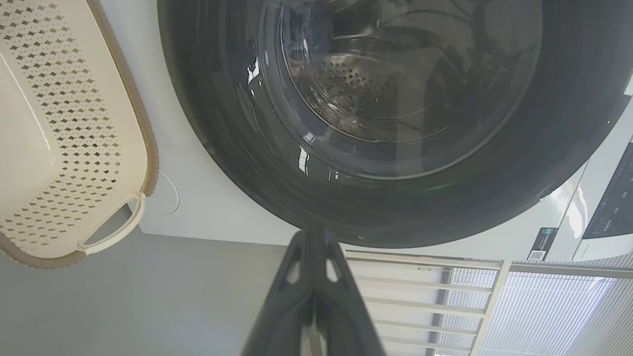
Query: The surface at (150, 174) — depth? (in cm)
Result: Estimated at 45.1 centimeters.
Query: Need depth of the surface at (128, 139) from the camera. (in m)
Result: Roughly 0.446 meters from the viewpoint.
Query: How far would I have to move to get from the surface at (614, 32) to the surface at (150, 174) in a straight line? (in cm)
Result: I get 53.1 centimeters.
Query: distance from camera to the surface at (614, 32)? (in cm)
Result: 28.5 centimeters.
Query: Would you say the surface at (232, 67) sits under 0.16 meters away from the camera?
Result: no
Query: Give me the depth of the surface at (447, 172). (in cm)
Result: About 40.2 centimeters from the camera.
